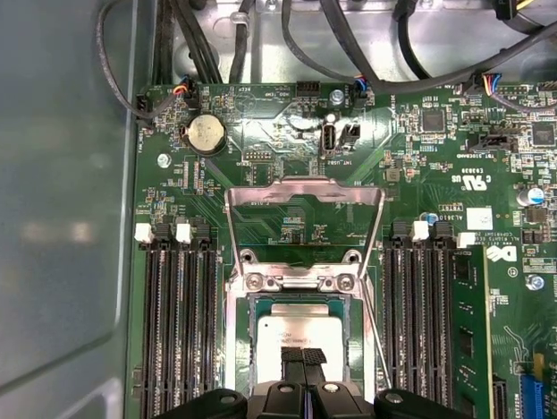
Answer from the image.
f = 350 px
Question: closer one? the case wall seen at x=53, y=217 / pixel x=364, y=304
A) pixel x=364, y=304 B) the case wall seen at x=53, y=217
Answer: B

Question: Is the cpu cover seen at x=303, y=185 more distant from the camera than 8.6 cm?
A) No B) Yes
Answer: B

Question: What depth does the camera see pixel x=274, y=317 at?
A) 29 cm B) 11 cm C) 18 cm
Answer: C

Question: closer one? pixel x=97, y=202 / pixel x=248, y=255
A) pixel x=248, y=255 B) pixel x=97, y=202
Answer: B

